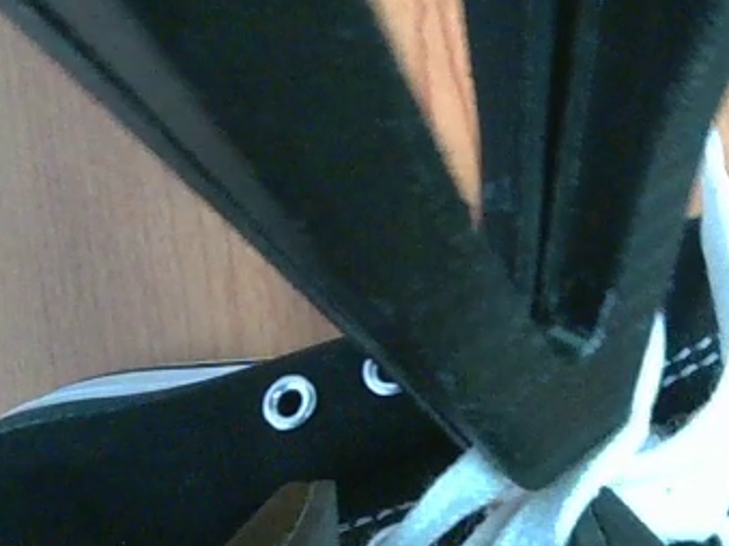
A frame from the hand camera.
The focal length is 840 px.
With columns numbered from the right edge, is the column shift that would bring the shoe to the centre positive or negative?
negative

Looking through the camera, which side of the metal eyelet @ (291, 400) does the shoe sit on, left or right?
left

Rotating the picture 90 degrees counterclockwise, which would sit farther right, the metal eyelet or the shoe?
the shoe

